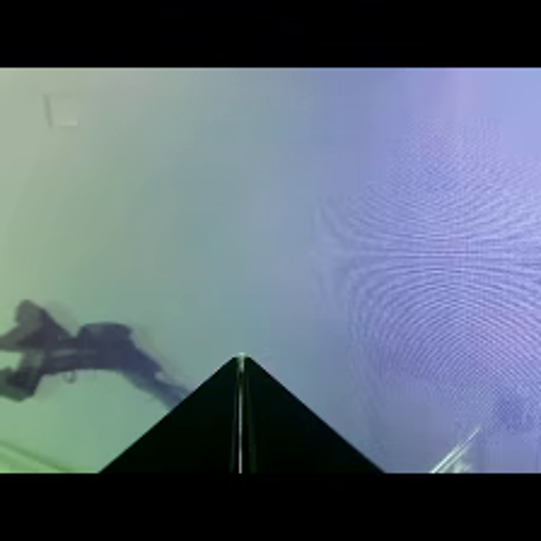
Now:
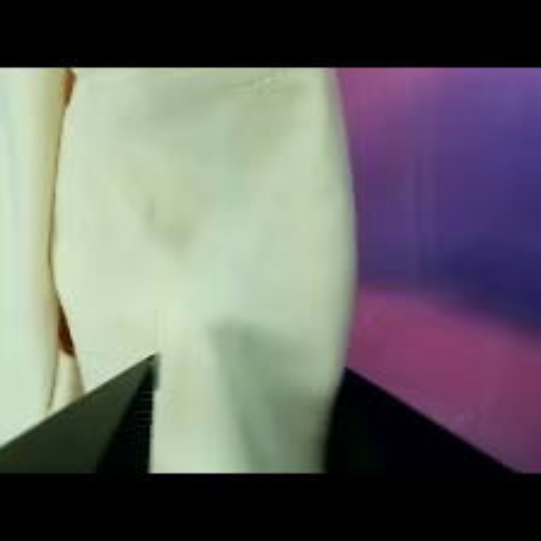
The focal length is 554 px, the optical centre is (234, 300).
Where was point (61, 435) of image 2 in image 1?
on the gripper
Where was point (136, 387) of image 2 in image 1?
on the gripper
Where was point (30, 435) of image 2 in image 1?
on the gripper
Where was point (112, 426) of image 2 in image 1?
on the gripper
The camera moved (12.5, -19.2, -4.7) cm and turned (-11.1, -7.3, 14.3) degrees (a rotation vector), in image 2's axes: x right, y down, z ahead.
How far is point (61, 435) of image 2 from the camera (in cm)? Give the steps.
Match in image 1: it moves with the camera, so can't triangulate
Depth by eye: about 11.3 cm
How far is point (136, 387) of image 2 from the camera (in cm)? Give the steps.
Match in image 1: it moves with the camera, so can't triangulate
Depth by eye: about 14.3 cm
